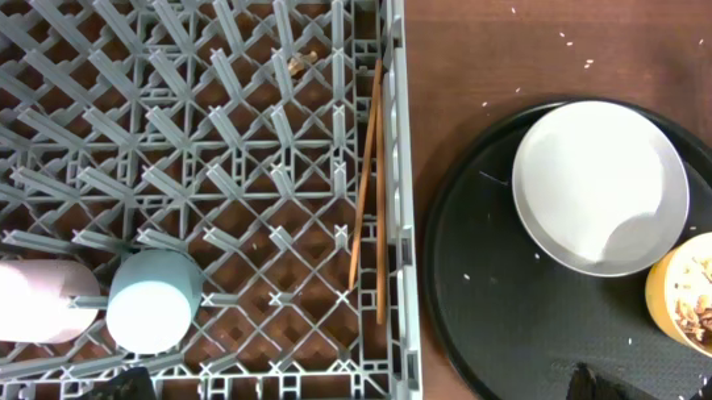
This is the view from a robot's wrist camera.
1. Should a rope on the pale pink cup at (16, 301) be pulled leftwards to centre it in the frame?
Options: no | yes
no
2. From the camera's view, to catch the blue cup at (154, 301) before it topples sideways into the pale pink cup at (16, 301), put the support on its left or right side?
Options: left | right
left
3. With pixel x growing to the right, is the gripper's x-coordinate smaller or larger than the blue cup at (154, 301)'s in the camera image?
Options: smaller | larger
larger
